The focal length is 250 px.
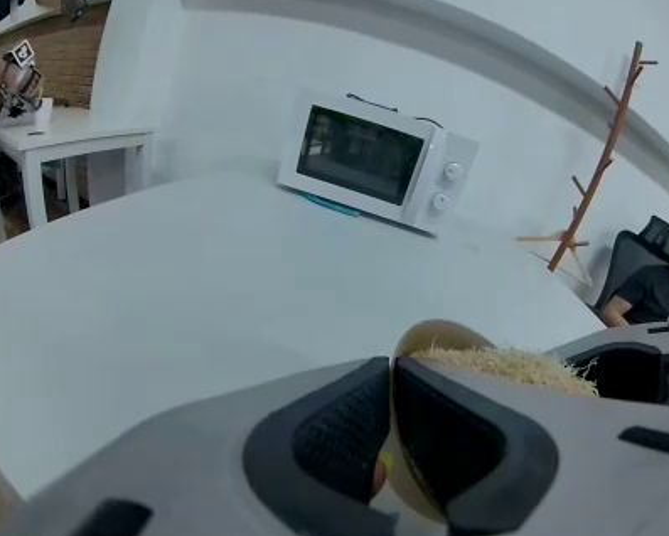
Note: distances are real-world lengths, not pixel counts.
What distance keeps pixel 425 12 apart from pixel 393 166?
742mm

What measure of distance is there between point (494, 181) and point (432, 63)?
550 millimetres

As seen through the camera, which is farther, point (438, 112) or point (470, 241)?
point (438, 112)

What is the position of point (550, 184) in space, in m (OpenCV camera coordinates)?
(0.924, -0.349, 0.811)

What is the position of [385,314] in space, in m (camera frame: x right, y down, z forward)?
(0.061, 0.059, 0.312)

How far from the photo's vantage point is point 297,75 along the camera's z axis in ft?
2.901

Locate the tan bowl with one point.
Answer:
(432,337)

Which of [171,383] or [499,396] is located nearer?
[499,396]

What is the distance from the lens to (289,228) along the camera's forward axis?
0.454 metres

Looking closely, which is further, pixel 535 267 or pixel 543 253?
pixel 543 253

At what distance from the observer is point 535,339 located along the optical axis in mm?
314

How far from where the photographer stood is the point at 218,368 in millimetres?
203

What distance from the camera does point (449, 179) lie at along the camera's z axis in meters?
0.498

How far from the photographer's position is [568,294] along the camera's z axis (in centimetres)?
50.1

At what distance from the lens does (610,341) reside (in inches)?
3.52

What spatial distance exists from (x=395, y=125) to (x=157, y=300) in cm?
52.0

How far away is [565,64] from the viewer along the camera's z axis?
1.636 feet

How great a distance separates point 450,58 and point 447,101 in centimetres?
18.1
